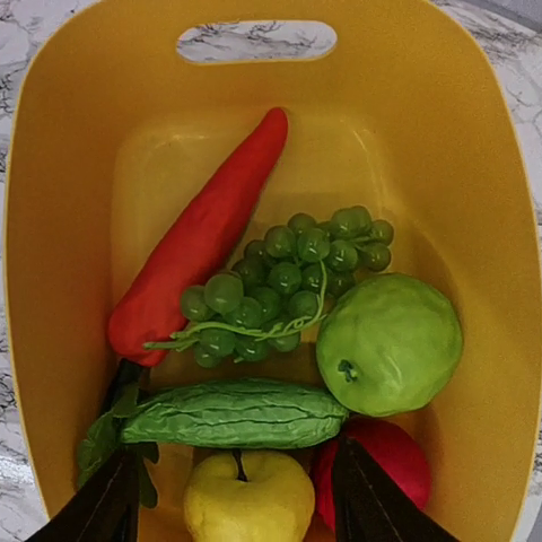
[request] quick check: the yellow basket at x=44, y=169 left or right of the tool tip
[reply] left
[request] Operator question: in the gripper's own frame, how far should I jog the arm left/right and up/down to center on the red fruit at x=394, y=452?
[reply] right 3.6 inches, down 3.4 inches
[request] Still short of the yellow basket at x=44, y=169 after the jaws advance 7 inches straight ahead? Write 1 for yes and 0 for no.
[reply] 0
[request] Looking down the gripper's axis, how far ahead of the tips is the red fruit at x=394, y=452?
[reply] 2.4 inches
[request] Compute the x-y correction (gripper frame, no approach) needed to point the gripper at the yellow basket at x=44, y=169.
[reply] left 3.1 inches, up 2.3 inches
